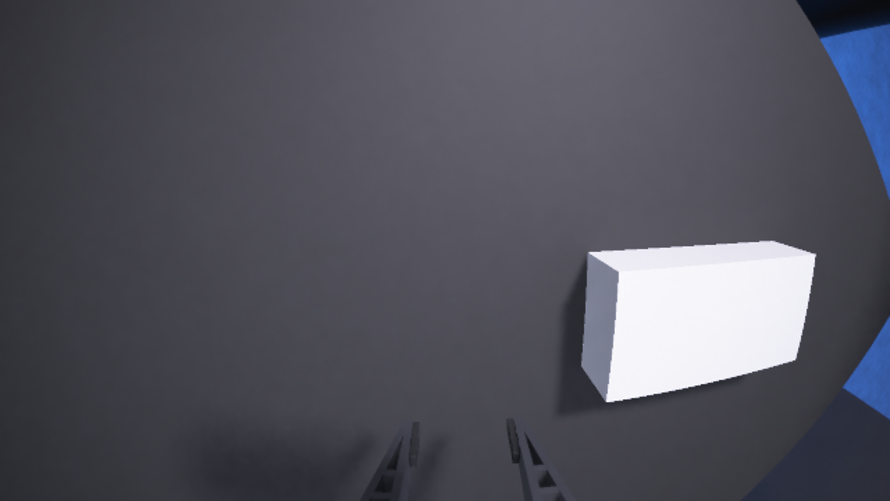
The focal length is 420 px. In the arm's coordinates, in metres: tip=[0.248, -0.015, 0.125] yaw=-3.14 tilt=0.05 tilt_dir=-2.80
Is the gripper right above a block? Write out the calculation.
Block: at (691, 315)
Where the gripper would land: (454, 346)
Offset right in the picture ~ 0.085 m
Offset up in the picture ~ 0.018 m
Picture right, in the arm's axes = (cos(yaw), sin(yaw)) = (cos(-3.14), sin(-3.14)) = (-1.000, -0.002)
Picture up, in the arm's axes = (-sin(yaw), cos(yaw)) = (0.002, -1.000)
Move = offset right * picture right + offset up * picture up = 0.085 * (-1.000, -0.002) + 0.018 * (0.002, -1.000) = (-0.085, -0.018) m
Target = tip + move = (0.248, -0.015) + (-0.085, -0.018) = (0.163, -0.033) m
Distance to move = sqrt((-0.085)**2 + (-0.018)**2) = 0.087 m
Lined up (within 0.02 m)? 0.087 >= 0.02, so no
